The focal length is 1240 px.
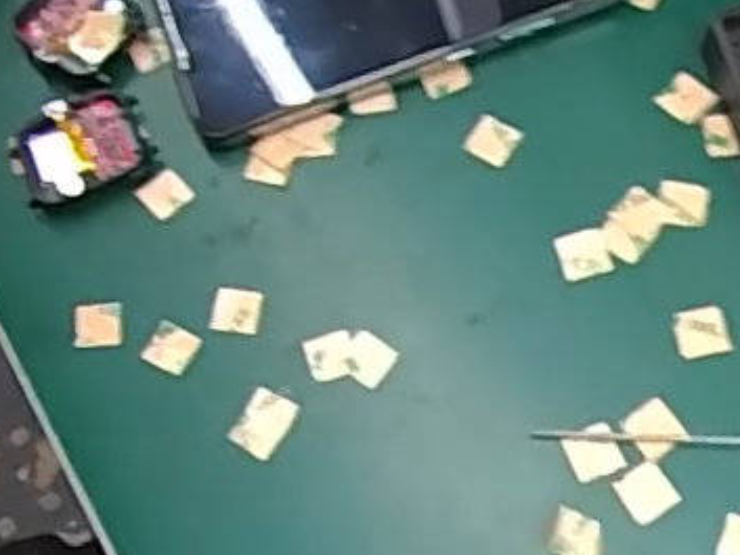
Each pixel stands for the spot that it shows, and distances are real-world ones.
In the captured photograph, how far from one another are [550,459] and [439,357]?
0.166 ft

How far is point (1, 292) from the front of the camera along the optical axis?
441mm

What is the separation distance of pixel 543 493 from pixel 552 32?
16.7cm

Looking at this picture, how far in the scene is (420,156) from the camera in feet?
1.45

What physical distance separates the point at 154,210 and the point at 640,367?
17.9 cm

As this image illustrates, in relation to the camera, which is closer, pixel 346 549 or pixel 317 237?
pixel 346 549

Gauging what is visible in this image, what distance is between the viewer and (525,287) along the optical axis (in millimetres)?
419

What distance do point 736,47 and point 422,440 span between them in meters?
0.17

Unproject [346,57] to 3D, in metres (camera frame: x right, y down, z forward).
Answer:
(-0.008, -0.078, 0.446)

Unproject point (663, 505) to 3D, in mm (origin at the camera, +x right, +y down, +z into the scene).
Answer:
(92, 72, 386)

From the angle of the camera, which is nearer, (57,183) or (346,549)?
(346,549)

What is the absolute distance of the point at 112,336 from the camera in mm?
431

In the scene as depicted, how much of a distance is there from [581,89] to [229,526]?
195 millimetres

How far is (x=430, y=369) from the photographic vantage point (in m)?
0.41

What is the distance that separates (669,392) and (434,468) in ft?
0.26

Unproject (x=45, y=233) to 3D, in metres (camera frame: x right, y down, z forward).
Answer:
(-0.116, -0.016, 0.448)

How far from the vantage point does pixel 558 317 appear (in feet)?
1.35

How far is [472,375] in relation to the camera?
411mm

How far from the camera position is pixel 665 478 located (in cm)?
38.8

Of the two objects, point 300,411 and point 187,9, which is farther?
point 187,9

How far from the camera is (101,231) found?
44.3cm
